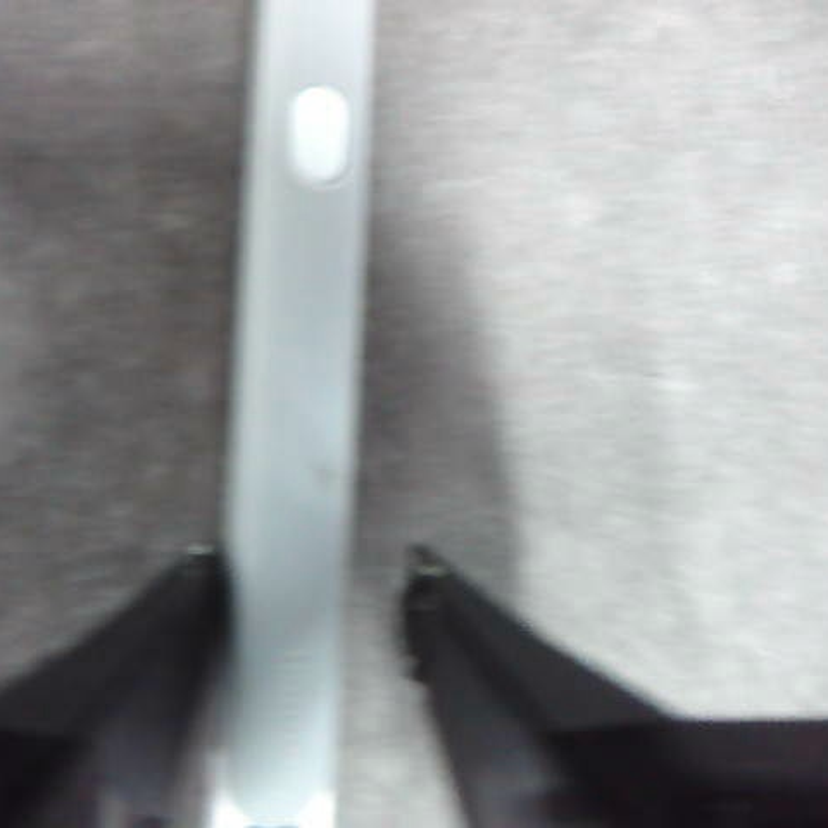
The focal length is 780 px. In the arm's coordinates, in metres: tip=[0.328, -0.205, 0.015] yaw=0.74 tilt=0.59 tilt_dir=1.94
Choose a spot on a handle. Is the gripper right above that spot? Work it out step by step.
Handle: pixel (299, 432)
Going straight down, the gripper lands at: (311, 573)
Offset right in the image ≈ -0.007 m
Offset up in the image ≈ 0.021 m
Image right, in the arm's axes = (cos(yaw), sin(yaw)) = (cos(0.74), sin(0.74)) = (0.738, 0.674)
Image up, in the arm's axes = (-sin(yaw), cos(yaw)) = (-0.674, 0.738)
Move = offset right × image right + offset up × image up = -0.007 × (0.738, 0.674) + 0.021 × (-0.674, 0.738) = (-0.019, 0.011) m
New position = tip + move = (0.328, -0.205) + (-0.019, 0.011) = (0.309, -0.194) m
Distance to move = √((-0.019)² + 0.011²) = 0.022 m
Lined up (within 0.02 m)? 0.022 ≥ 0.02, so no
